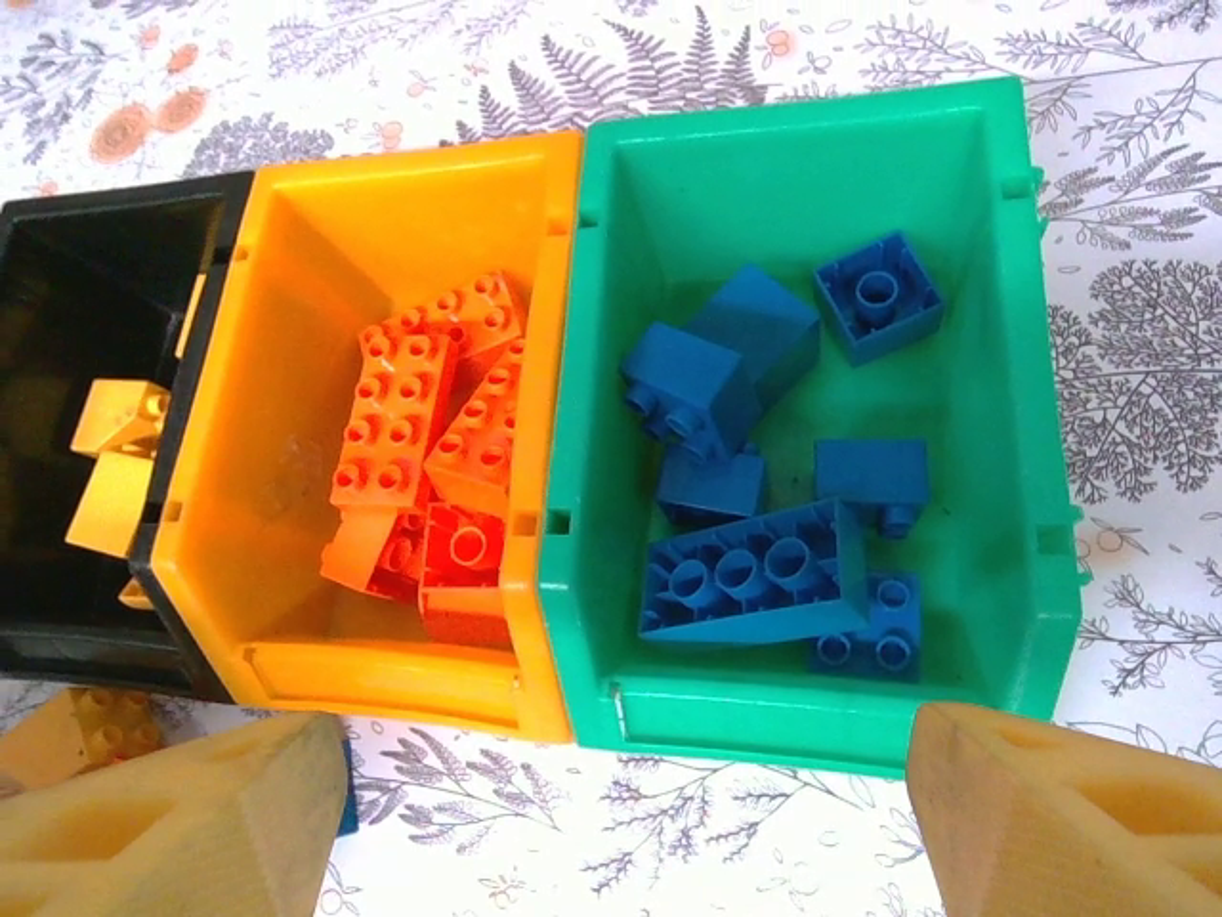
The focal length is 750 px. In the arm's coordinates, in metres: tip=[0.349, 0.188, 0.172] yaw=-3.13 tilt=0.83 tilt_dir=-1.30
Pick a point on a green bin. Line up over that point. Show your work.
Green bin: at (802, 707)
Going straight down, the gripper lands at: (743, 736)
Gap right in the picture ≈ 0.017 m
Gap up in the picture ≈ 0.007 m
Picture right, in the arm's axes = (cos(yaw), sin(yaw)) = (cos(-3.13), sin(-3.13)) = (-1.000, -0.012)
Picture up, in the arm's axes = (-sin(yaw), cos(yaw)) = (0.012, -1.000)
Move = gap right × picture right + gap up × picture up = 0.017 × (-1.000, -0.012) + 0.007 × (0.012, -1.000) = (-0.017, -0.007) m
New position = tip + move = (0.349, 0.188) + (-0.017, -0.007) = (0.332, 0.181) m
Distance to move = √((-0.017)² + (-0.007)²) = 0.018 m
Lined up already (within 0.02 m)? 0.018 < 0.02, so yes
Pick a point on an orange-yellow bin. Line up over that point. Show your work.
Orange-yellow bin: at (268, 383)
Going straight down, the gripper lands at: (743, 736)
Gap right in the picture ≈ -0.147 m
Gap up in the picture ≈ 0.115 m
Picture right, in the arm's axes = (cos(yaw), sin(yaw)) = (cos(-3.13), sin(-3.13)) = (-1.000, -0.012)
Picture up, in the arm's axes = (-sin(yaw), cos(yaw)) = (0.012, -1.000)
Move = gap right × picture right + gap up × picture up = -0.147 × (-1.000, -0.012) + 0.115 × (0.012, -1.000) = (0.148, -0.113) m
New position = tip + move = (0.349, 0.188) + (0.148, -0.113) = (0.497, 0.075) m
Distance to move = √(0.148² + (-0.113)²) = 0.186 m
Lined up already (within 0.02 m)? 0.186 ≥ 0.02, so no
